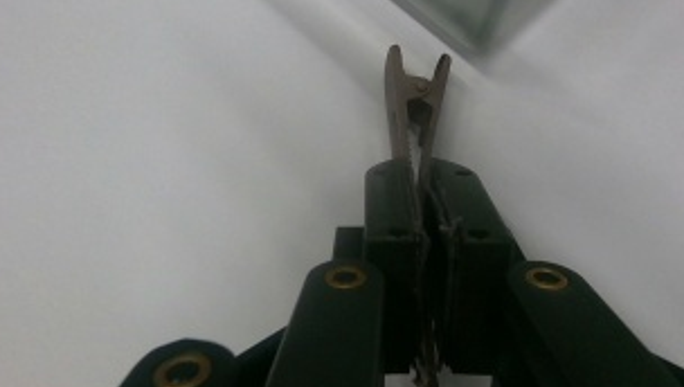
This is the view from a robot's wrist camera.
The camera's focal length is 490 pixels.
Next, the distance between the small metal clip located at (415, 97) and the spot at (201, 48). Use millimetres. 61 mm
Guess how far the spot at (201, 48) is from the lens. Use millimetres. 131 mm
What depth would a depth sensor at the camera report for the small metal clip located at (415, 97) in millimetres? 106 mm
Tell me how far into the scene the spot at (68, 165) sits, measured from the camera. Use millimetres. 121 mm
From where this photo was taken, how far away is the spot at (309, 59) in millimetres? 129 mm
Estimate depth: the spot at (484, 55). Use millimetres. 128 mm
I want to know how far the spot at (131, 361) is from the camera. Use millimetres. 106 mm
